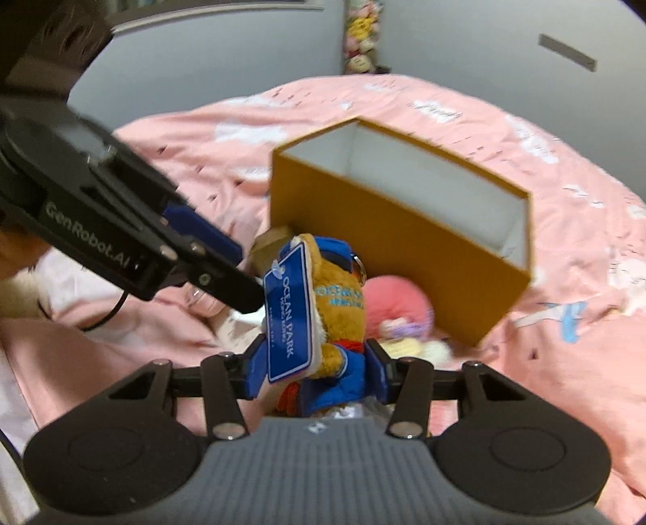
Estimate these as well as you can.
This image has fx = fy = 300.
If I'm looking through this camera, how far away is the point at (531,465)? Measure in mm. Number only.
Answer: 37
What distance is the point at (275,326) from the camera at? Measure in mm. Number only.
Answer: 119
Give the depth of the point at (142,282) relative to the camera. Measure in mm. Number only.
Answer: 106
The point at (282,274) — depth? Measure in mm. Number only.
Answer: 128
the camera and the point at (355,175) more than 900 millimeters apart?
Answer: no
Say the depth of the point at (492,362). Measure in mm. Number only.
Answer: 297
How far do you reckon the point at (321,115) is from the point at (282,274)? Measure in mm. Number only.
Answer: 639
Please tell me the depth of the point at (321,115) as seen from the camera. Measure in mm. Number only.
Answer: 649
